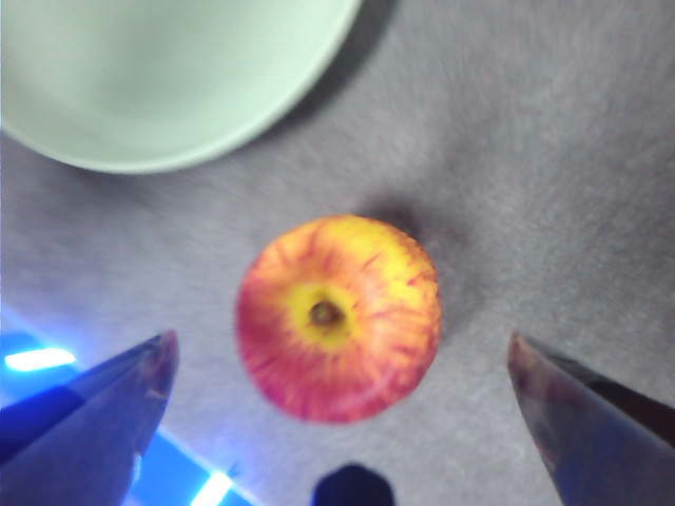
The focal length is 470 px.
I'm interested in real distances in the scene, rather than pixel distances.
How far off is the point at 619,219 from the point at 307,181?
129mm

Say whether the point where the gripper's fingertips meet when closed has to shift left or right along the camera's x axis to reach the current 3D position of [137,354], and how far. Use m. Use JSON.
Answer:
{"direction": "left", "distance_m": 0.039}

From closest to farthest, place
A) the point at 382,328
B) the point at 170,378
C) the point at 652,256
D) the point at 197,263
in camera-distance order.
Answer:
the point at 170,378 → the point at 382,328 → the point at 652,256 → the point at 197,263

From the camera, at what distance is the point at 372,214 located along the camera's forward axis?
0.675ft

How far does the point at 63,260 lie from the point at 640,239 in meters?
0.254

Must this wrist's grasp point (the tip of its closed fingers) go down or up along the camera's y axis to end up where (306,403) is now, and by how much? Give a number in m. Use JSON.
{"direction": "down", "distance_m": 0.020}

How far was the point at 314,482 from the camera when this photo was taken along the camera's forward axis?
0.688ft

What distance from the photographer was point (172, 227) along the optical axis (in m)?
0.220

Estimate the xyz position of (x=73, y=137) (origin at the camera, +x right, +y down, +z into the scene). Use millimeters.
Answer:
(-125, -52, 219)

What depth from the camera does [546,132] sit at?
0.196 m

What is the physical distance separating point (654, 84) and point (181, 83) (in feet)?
0.654

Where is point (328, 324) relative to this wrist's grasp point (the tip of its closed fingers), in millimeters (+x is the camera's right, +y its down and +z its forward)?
(-5, -3, 13)

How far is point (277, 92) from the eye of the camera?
0.200m

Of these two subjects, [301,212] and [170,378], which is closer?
[170,378]

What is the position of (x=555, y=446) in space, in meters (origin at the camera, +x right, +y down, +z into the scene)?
(0.038, 0.036, 0.087)

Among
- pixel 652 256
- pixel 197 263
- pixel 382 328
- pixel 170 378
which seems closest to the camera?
pixel 170 378

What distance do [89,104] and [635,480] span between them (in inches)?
9.77

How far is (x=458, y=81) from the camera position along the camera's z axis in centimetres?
20.1

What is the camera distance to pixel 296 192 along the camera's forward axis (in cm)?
21.1

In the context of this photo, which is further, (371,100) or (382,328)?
(371,100)

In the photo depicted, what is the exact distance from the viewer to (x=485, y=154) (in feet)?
0.653

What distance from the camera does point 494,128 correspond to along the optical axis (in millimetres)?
199

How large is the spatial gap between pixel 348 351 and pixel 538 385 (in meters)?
0.060

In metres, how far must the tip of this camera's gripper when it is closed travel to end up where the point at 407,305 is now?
0.021

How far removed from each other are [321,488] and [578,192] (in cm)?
16.6

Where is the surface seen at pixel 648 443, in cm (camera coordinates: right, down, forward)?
(4.1, 2.6, 6.5)

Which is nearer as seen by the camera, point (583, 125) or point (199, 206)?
point (583, 125)
